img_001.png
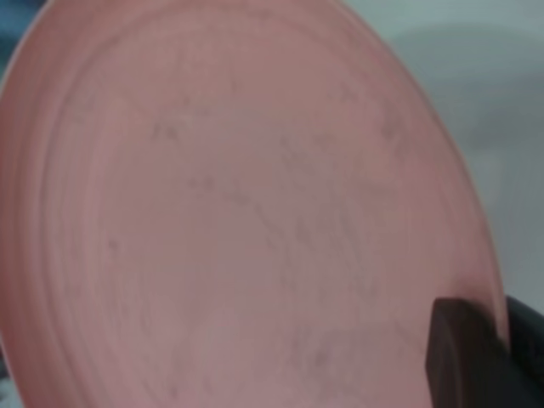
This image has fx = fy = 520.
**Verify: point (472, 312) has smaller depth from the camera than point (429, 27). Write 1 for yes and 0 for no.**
1

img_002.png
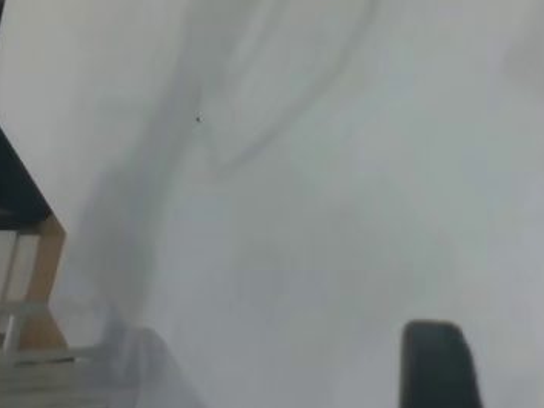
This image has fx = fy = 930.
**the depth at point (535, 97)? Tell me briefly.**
Somewhere near 0.340 m.

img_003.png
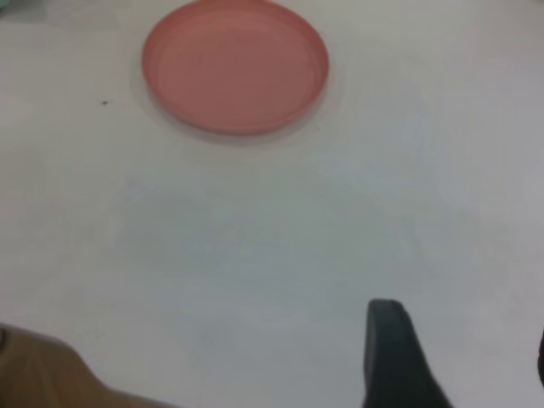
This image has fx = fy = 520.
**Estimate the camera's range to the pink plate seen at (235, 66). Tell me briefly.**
Looks like 0.577 m.

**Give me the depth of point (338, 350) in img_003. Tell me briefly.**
Looks like 0.422 m.

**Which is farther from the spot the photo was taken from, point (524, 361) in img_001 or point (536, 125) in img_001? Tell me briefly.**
Point (536, 125) in img_001, by depth.

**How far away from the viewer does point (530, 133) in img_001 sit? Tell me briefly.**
Depth: 0.203 m.

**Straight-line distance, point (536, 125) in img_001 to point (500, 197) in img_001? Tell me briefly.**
Best guess: 0.031 m.

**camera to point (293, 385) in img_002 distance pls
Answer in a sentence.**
I'd say 0.462 m.

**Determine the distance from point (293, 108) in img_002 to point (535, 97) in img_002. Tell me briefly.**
About 0.158 m apart.

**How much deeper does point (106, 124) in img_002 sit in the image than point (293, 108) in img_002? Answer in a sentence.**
Point (106, 124) in img_002 sits 0.197 m further back.

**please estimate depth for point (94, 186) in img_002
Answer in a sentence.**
It's about 0.682 m away.

